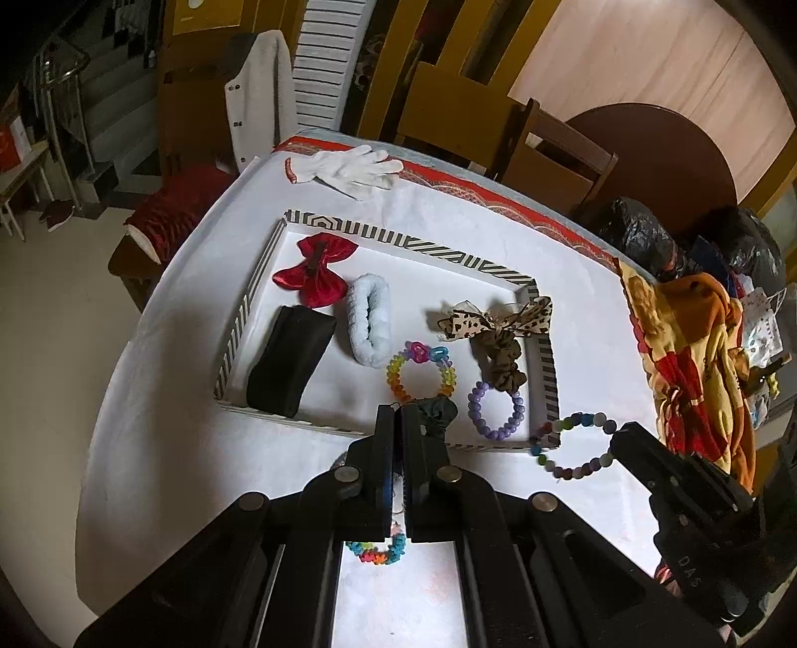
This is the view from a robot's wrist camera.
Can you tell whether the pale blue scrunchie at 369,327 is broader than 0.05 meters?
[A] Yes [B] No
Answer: B
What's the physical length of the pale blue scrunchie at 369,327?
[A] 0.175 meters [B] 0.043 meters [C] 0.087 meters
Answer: C
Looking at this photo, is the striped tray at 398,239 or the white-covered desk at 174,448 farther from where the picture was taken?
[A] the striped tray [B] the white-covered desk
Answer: A
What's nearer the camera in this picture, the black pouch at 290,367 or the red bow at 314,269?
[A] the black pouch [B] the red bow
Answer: A
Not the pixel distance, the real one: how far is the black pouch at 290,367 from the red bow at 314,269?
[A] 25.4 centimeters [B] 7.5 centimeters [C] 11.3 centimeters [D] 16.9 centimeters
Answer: C
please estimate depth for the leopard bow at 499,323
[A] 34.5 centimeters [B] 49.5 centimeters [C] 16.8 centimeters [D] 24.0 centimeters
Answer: A
